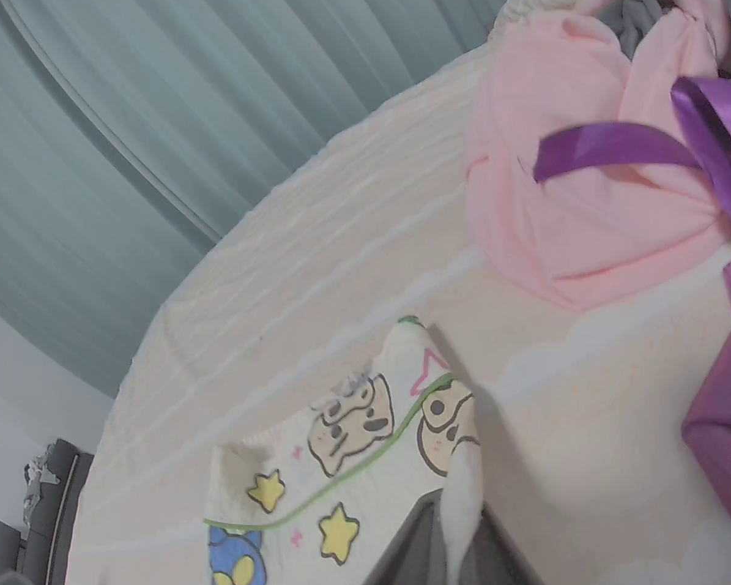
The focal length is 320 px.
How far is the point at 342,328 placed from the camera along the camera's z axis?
19.3cm

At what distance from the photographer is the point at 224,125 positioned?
3.679 ft

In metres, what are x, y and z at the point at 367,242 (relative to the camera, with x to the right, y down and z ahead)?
(0.001, -0.039, 0.250)

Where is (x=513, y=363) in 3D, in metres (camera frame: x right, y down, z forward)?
(0.053, 0.025, 0.104)

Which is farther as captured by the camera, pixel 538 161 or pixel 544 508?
pixel 538 161

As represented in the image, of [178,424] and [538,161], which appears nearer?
[538,161]

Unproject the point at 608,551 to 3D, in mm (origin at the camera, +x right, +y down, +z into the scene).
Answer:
(58, 65, 48)

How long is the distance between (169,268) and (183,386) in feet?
4.25

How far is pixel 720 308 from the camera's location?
60 mm

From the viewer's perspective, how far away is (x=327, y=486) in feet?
0.37

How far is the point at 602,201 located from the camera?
95mm

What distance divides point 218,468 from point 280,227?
0.41 meters

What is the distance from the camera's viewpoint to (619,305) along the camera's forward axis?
0.289 feet

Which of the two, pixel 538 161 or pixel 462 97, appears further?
pixel 462 97

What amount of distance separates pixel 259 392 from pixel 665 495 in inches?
8.89

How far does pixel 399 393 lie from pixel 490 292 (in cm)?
6.1

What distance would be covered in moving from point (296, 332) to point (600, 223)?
7.82 inches

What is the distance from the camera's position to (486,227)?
5.55 inches

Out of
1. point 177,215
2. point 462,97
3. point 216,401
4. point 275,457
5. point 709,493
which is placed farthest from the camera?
point 177,215

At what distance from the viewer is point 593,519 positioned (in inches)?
2.19

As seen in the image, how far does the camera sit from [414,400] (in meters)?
0.11

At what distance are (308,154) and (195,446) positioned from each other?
1.16 metres

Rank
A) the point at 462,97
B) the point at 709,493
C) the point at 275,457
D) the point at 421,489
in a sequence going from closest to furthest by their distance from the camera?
1. the point at 709,493
2. the point at 421,489
3. the point at 275,457
4. the point at 462,97
